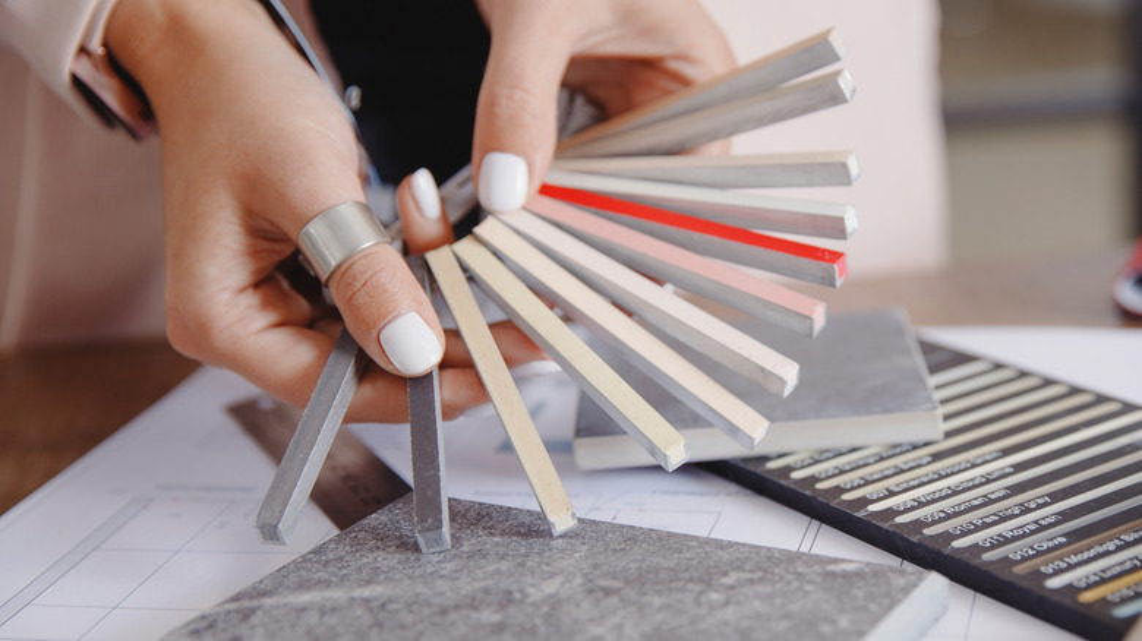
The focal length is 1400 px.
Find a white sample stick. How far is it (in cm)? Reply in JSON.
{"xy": [729, 169], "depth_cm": 37.9}
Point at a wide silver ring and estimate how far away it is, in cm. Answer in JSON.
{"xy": [338, 236], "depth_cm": 37.1}
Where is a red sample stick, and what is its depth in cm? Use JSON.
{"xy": [718, 237], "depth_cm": 36.6}
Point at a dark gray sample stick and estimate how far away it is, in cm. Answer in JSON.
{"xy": [426, 450], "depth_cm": 34.5}
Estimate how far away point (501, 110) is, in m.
0.393
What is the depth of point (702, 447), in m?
0.386
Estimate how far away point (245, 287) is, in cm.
40.5
